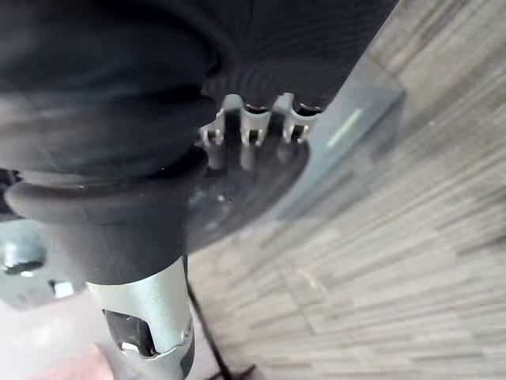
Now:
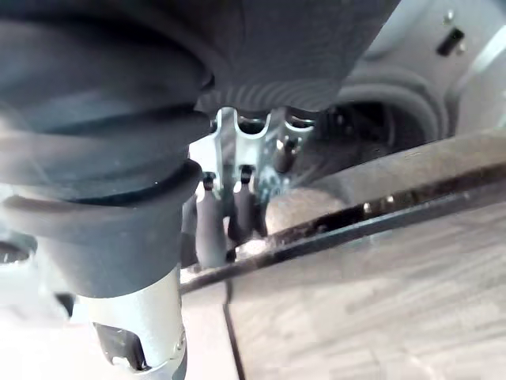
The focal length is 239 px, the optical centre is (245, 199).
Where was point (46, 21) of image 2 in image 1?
on the gripper
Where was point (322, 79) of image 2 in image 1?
on the gripper
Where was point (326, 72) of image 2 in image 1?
on the gripper
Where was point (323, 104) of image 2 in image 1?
on the gripper
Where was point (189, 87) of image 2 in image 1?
on the gripper
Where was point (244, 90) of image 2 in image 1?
on the gripper
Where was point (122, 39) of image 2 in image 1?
on the gripper
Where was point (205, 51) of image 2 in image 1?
on the gripper
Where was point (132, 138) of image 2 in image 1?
on the gripper
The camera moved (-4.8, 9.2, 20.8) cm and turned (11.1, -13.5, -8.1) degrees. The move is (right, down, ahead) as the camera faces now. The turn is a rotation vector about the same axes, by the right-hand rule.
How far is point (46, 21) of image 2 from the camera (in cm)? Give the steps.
Match in image 1: it moves with the camera, so can't triangulate
Depth: about 3.3 cm
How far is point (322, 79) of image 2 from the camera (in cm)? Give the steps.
Match in image 1: it moves with the camera, so can't triangulate
Depth: about 8.1 cm
